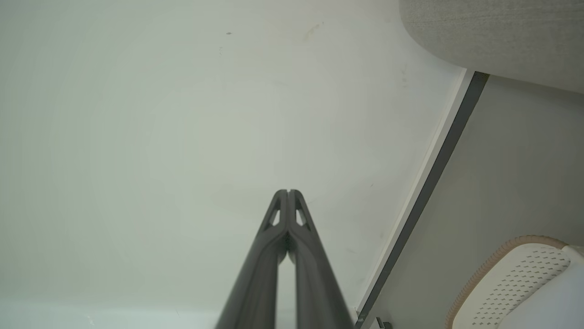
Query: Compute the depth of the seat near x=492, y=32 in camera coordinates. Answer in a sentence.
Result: The depth is 18.8 centimetres.
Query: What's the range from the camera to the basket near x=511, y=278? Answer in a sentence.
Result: The camera is 33.9 centimetres from the basket near x=511, y=278.
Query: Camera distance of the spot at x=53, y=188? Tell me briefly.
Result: 59.3 centimetres, roughly.
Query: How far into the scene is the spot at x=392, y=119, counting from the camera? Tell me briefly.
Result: 54.7 centimetres.
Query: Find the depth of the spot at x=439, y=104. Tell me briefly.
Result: About 53.4 centimetres from the camera.
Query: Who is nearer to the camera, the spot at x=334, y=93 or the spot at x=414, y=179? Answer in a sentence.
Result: It looks like the spot at x=334, y=93 is nearer.
